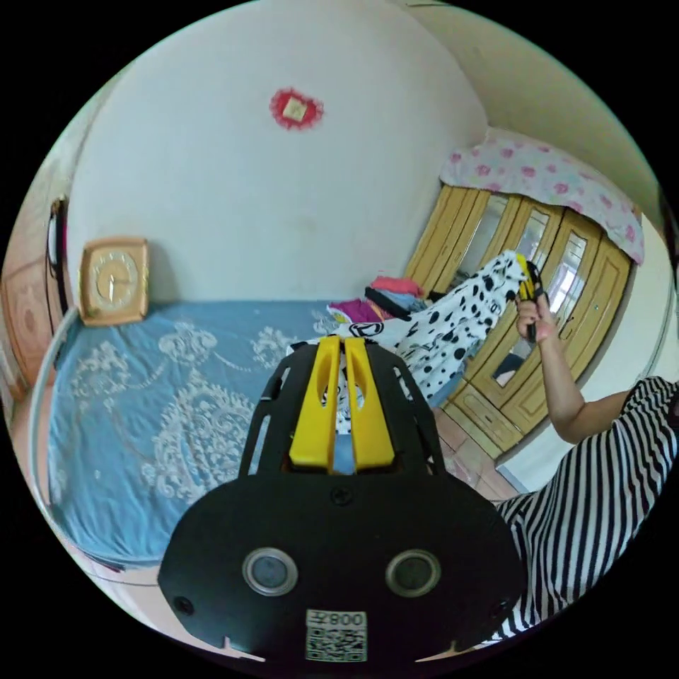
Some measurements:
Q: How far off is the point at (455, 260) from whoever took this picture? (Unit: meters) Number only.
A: 1.53
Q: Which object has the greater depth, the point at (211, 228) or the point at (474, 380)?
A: point at (474, 380)
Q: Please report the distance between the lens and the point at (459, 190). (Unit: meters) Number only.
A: 1.34
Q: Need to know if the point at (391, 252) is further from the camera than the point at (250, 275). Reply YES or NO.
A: YES
